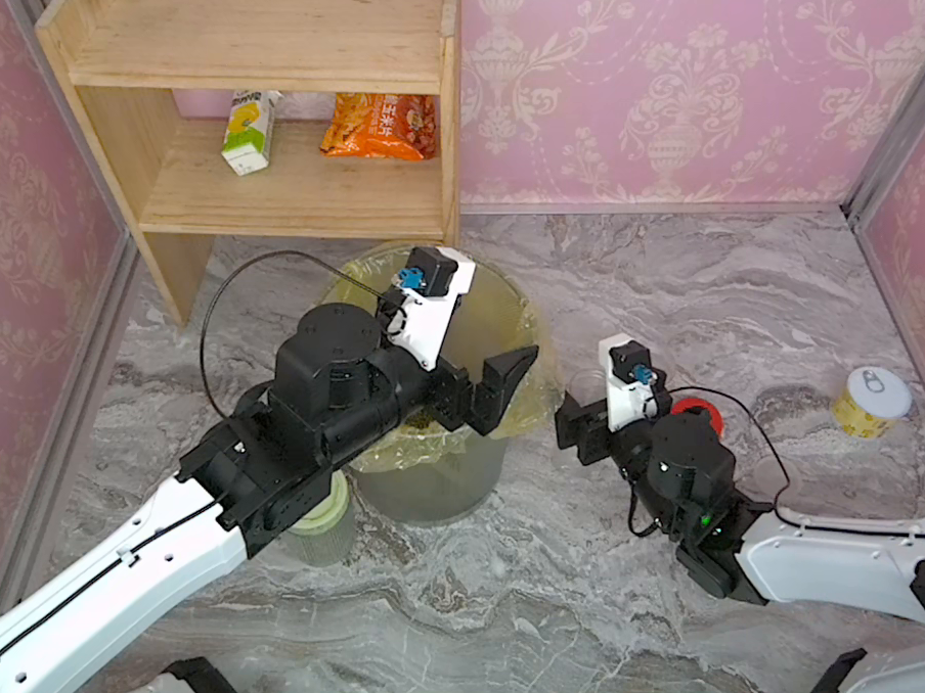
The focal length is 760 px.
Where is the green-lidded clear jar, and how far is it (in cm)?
(325, 536), 76.3 cm
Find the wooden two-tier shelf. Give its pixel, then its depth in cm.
(165, 175), 97.9 cm
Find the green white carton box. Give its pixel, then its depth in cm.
(247, 146), 94.1 cm
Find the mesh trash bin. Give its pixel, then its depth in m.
(429, 468), 0.676 m
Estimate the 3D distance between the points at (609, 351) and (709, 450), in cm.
13.0
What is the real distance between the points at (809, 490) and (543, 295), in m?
0.430
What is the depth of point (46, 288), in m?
1.037
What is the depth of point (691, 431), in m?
0.665
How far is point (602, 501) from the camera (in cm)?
92.1
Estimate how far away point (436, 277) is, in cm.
56.3
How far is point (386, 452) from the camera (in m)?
0.679
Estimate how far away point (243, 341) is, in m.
1.072
